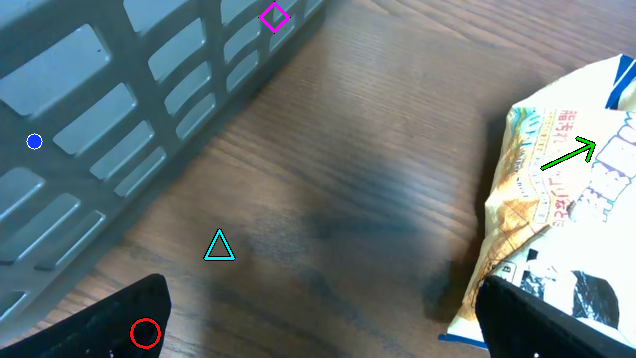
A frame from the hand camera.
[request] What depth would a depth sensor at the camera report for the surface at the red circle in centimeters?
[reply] 8.8
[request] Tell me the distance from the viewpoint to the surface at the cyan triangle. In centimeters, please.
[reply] 17.4
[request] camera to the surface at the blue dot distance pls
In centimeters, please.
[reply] 9.5
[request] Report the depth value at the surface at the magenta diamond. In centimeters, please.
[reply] 18.9
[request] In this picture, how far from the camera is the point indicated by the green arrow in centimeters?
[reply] 16.4
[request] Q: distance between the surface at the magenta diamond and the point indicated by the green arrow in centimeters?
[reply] 18.6
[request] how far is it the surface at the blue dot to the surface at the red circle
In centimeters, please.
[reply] 6.5
